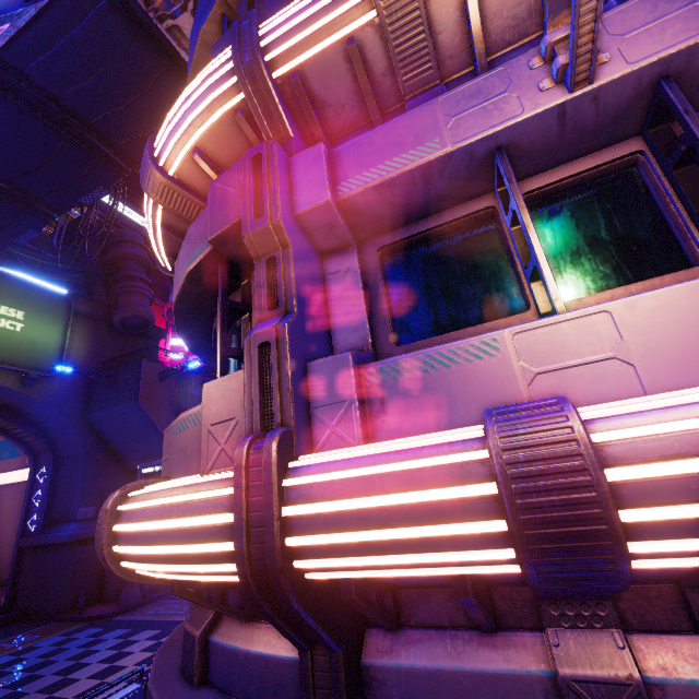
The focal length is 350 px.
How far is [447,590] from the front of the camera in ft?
8.16

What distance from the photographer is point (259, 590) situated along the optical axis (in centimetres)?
206

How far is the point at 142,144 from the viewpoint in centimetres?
1147

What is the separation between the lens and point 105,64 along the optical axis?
9336 millimetres

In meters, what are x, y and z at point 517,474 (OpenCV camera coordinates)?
(0.75, 0.56, 1.57)

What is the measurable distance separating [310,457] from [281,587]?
0.73 m

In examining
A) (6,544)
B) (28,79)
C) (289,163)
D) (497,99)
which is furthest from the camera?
(6,544)

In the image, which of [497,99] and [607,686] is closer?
[607,686]

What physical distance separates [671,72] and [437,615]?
4.28 metres

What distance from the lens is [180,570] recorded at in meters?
2.42

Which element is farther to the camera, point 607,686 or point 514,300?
point 514,300

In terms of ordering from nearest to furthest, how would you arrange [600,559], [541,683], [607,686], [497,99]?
[600,559] → [607,686] → [541,683] → [497,99]

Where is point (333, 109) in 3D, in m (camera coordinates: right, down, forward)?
(-0.18, -2.78, 4.05)

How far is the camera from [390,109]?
4.03 meters

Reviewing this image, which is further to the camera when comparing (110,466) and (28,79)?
(110,466)

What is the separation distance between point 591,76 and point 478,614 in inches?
147

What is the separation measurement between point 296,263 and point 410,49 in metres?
2.56

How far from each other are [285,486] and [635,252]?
324 cm

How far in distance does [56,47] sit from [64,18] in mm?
868

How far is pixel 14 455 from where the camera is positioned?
80.1 feet

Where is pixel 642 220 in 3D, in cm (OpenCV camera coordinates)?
(242, -107, 288)

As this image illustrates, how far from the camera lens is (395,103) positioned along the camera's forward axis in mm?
3988

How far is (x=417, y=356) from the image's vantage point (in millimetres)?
2592
